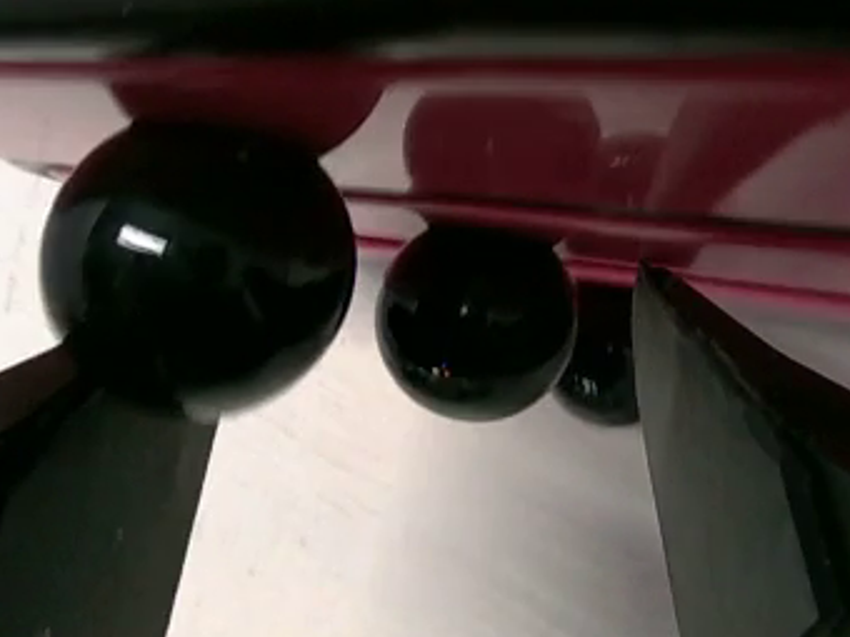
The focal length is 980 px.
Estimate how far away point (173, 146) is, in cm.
9.7
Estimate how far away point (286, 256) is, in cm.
9.7
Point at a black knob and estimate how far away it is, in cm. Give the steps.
Location: (198, 253)
Endpoints: (45, 228), (345, 307)
Size in pixels = √((345 - 45)² + (307 - 228)²) = 310 px
True size ≈ 3.1 cm
Distance from the camera = focal length × true size / size in pixels = 980 × 3.1 / 310 = 9.8 cm
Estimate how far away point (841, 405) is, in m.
0.094
